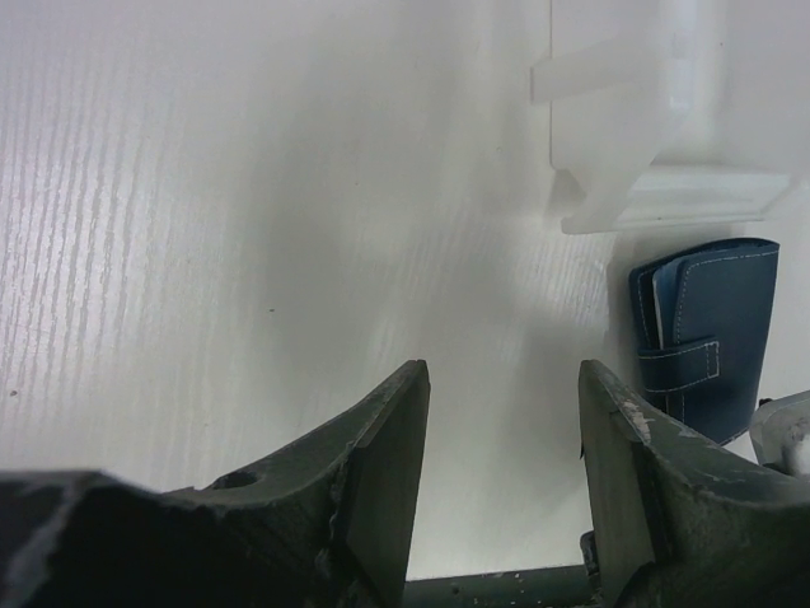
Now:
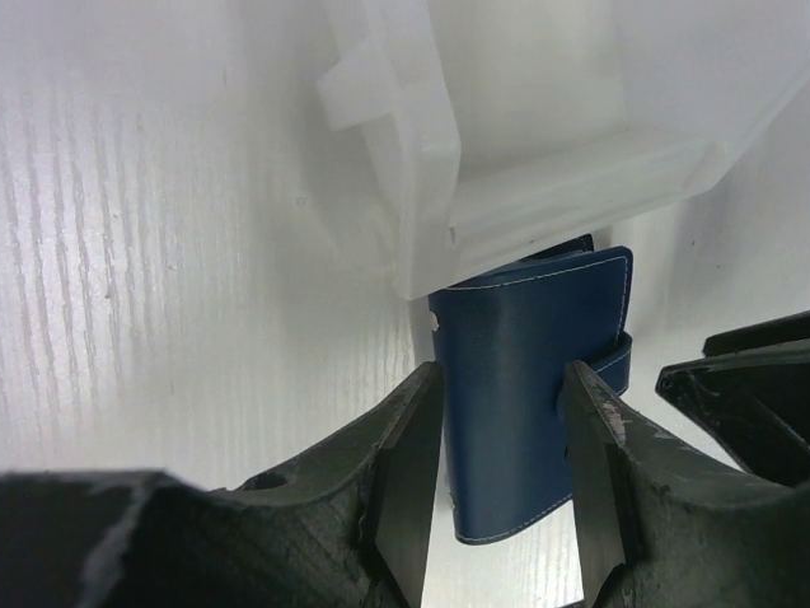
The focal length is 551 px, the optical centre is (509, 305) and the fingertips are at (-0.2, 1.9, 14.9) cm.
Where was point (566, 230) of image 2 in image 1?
[679, 218]
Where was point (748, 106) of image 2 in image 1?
out of view
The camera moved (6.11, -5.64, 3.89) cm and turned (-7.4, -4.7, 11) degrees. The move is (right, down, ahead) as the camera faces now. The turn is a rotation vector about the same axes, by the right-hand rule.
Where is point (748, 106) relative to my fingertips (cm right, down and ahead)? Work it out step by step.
In image 1: out of view, so can't triangulate
Estimated depth ≈ 16.8 cm
Right of the camera = (x - centre x) × depth / focal length = (748 - 509) × 16.8 / 551 = 7.3 cm
Down from the camera = (y - centre y) × depth / focal length = (106 - 305) × 16.8 / 551 = -6.1 cm
From the fingertips = (right, down, depth) - fingertips = (7.3, -6.1, 16.8) - (-0.2, 1.9, 14.9) = (7.5, -8.0, 1.9) cm
Would the fingertips close on that exact spot? no
